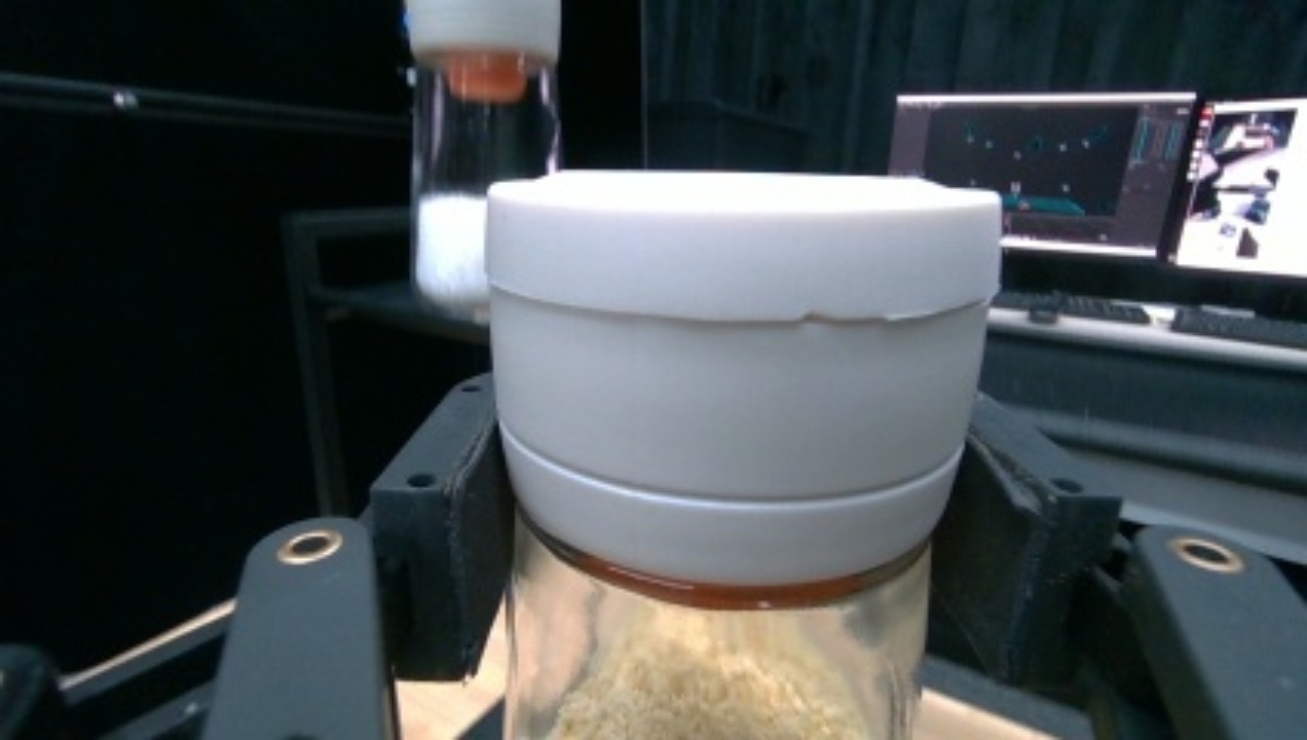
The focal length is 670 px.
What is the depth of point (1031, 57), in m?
1.929
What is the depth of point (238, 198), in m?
1.100
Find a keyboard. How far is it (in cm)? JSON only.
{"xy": [1194, 322], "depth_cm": 133.8}
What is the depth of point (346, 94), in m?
1.225
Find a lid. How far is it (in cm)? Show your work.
Location: (491, 35)
Endpoints: (411, 30), (559, 30)
Size in pixels = 559 - 411 = 148 px
True size ≈ 5.1 cm
Depth = focal length * true size / size in pixels = 670 * 5.1 / 148 = 23.1 cm
